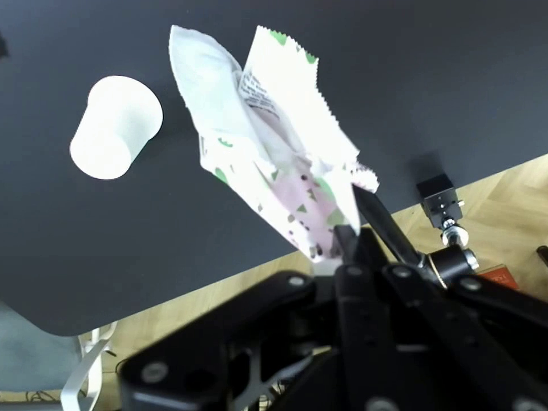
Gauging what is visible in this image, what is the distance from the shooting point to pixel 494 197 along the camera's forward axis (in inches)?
59.54

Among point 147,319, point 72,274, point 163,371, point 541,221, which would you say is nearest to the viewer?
point 163,371

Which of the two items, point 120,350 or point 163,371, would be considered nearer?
point 163,371

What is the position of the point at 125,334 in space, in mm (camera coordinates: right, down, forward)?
(-726, 630, 2055)

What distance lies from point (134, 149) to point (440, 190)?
16.02 inches

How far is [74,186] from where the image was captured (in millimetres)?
602

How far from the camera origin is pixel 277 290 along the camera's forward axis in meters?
0.115

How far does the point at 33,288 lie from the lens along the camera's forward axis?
2.381 feet

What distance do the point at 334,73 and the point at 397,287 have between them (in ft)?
1.429

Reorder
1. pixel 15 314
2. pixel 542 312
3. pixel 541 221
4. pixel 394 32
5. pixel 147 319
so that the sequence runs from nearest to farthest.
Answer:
pixel 542 312, pixel 394 32, pixel 15 314, pixel 541 221, pixel 147 319

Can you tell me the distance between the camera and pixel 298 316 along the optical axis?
0.390 ft

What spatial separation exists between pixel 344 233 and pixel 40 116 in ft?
1.677

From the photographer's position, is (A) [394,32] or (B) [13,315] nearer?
(A) [394,32]

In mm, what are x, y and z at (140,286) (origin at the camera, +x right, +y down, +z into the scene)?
(-232, 140, 729)

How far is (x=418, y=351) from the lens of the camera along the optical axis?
0.096m

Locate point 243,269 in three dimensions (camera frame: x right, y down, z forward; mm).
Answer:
(-52, 108, 709)

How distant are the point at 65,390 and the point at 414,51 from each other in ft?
4.357

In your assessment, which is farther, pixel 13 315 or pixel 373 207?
pixel 13 315

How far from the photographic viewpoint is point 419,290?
0.116m

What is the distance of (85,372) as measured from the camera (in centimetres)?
134.6

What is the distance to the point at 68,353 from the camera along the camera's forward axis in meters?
1.404

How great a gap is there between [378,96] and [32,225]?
0.539m

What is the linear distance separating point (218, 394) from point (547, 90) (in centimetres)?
60.4
